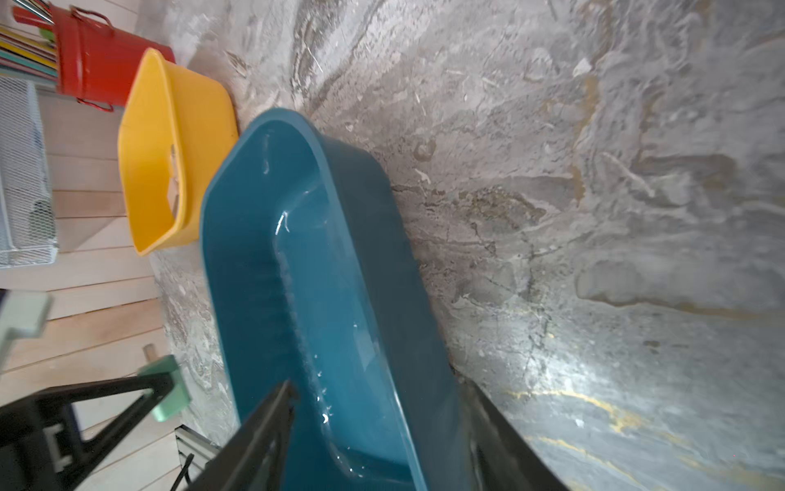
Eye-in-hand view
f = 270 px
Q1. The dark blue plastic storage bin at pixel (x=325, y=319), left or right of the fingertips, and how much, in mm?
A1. 46 millimeters to the left

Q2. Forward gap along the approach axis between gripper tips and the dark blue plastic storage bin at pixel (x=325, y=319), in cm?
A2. 11.6 centimeters

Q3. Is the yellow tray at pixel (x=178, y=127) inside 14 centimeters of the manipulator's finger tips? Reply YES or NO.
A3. NO

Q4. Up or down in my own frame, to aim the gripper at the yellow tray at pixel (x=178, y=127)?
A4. up

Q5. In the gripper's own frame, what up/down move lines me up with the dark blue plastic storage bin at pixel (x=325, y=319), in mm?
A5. 68 millimeters down

